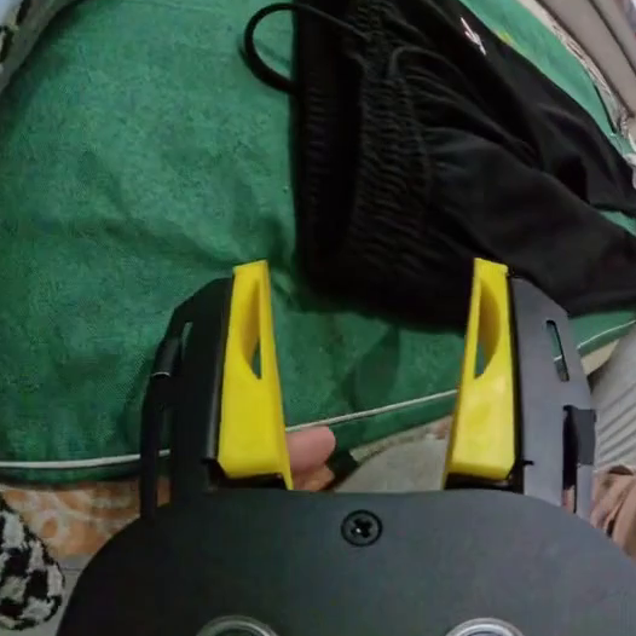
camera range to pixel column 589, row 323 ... 400 millimeters
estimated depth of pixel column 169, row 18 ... 177 millimeters
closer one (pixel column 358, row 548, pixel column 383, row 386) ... pixel column 358, row 548
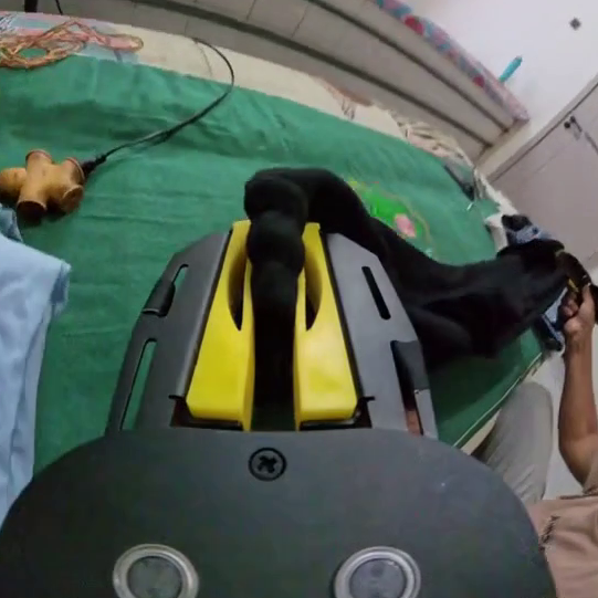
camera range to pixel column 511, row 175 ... 2478 millimeters
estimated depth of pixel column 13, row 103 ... 283 millimeters
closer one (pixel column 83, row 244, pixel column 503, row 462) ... pixel column 83, row 244
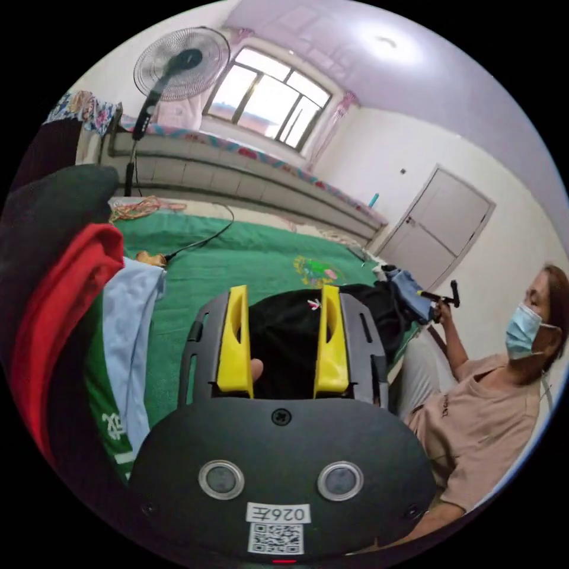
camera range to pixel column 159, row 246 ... 417 millimeters
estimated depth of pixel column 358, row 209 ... 2176 millimeters
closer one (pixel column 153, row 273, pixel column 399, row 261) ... pixel column 153, row 273
